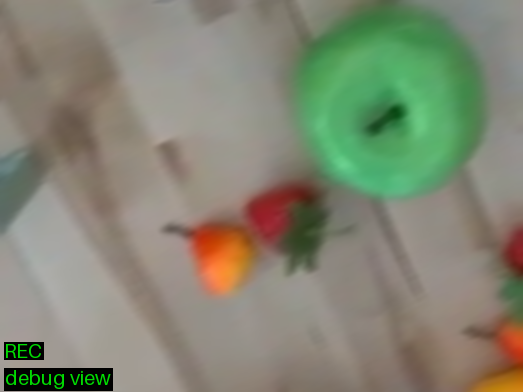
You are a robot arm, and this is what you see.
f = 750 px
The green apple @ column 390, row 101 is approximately 7 centimeters in width.
